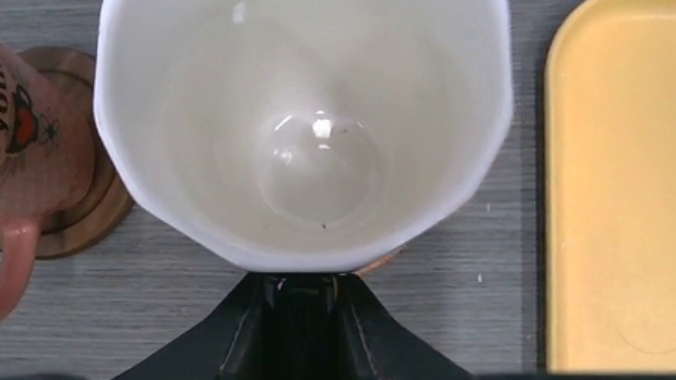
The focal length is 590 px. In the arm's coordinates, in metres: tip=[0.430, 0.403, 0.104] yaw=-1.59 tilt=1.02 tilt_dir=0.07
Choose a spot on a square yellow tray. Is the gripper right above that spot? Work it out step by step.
Square yellow tray: pixel (672, 74)
Where the gripper would land: (301, 285)
Offset right in the image ≈ 0.126 m
Offset up in the image ≈ 0.080 m
Image right, in the arm's axes = (cos(yaw), sin(yaw)) = (cos(-1.59), sin(-1.59)) = (-0.019, -1.000)
Image up, in the arm's axes = (-sin(yaw), cos(yaw)) = (1.000, -0.019)
Move = offset right × image right + offset up × image up = 0.126 × (-0.019, -1.000) + 0.080 × (1.000, -0.019) = (0.078, -0.128) m
Target = tip + move = (0.430, 0.403) + (0.078, -0.128) = (0.508, 0.275) m
Length of the move = √(0.078² + (-0.128)²) = 0.150 m
Lined up (within 0.02 m)? 0.150 ≥ 0.02, so no
